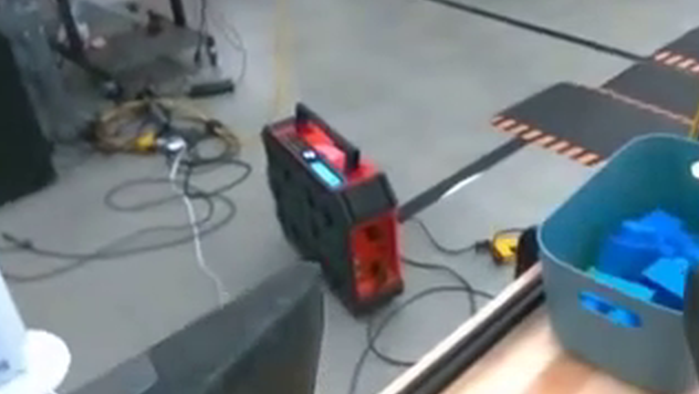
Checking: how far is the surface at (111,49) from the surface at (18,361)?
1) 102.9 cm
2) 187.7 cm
2) 187.7 cm
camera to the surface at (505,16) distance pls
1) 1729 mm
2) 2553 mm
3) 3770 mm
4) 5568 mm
3) 3770 mm
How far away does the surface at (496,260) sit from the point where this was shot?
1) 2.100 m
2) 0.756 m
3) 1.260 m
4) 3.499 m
1) 2.100 m
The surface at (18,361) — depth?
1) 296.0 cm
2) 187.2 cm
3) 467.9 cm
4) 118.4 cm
2) 187.2 cm
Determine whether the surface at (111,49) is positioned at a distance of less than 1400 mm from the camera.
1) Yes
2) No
2) No
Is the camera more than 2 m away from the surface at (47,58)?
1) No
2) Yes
2) Yes
